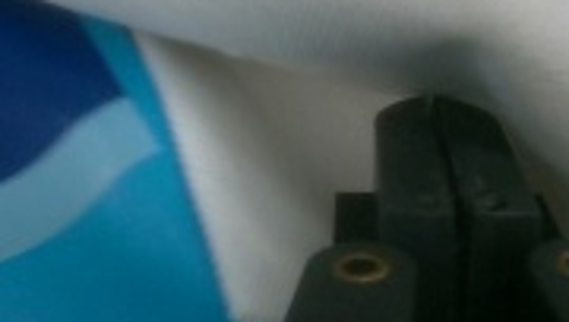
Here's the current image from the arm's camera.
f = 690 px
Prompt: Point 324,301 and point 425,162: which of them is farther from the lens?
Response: point 425,162

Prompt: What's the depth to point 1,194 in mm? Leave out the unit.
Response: 101

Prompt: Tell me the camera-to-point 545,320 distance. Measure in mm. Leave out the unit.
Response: 65

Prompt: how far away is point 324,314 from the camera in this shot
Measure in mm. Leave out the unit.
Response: 64

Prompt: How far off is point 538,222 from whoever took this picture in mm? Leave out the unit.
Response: 74

